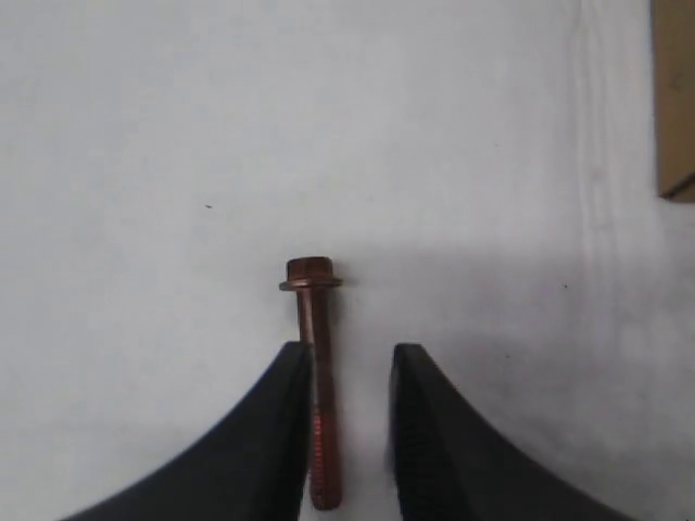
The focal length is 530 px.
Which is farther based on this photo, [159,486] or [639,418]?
[639,418]

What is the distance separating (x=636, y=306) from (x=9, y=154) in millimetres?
225

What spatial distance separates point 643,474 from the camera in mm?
159

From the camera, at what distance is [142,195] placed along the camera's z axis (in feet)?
0.63

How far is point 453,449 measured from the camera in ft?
0.24

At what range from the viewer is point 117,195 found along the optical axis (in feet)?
0.64

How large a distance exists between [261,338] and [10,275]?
93mm

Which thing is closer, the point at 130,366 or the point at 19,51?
the point at 130,366

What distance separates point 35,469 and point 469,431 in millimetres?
158

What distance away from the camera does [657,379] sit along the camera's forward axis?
165 millimetres

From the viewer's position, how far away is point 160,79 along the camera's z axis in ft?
0.67

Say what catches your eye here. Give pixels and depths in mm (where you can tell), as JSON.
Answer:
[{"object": "box", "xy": [675, 109], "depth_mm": 174}, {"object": "rusty bolt", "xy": [317, 380]}]

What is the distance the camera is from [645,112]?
0.607 feet

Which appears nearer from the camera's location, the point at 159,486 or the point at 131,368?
the point at 159,486

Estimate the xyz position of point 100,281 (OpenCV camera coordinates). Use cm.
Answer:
(-8.6, 1.5, 18.6)

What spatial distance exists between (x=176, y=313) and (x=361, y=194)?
75 millimetres

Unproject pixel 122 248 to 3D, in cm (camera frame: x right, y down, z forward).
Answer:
(-7.9, 0.4, 18.9)

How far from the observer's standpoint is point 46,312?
185 mm
